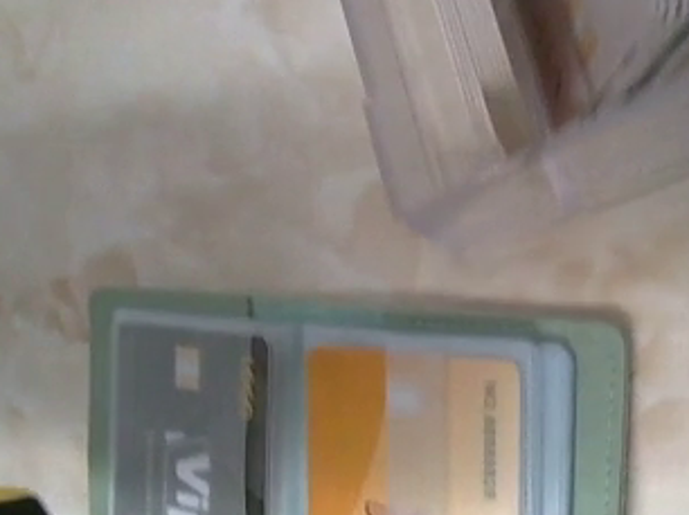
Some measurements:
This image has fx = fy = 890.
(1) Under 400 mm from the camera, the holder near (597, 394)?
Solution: yep
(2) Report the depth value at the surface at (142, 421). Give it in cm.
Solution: From the viewpoint of this photo, the surface at (142, 421) is 24.9 cm away.
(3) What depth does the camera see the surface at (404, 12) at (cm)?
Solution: Along the camera's viewing axis, the surface at (404, 12) is 20.5 cm out.
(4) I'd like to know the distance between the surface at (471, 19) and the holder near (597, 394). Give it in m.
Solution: distance from the surface at (471, 19) to the holder near (597, 394) is roughly 0.082 m
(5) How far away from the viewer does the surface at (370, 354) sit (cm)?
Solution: The distance from the camera to the surface at (370, 354) is 20.0 cm.
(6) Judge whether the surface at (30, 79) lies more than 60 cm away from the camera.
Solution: nope
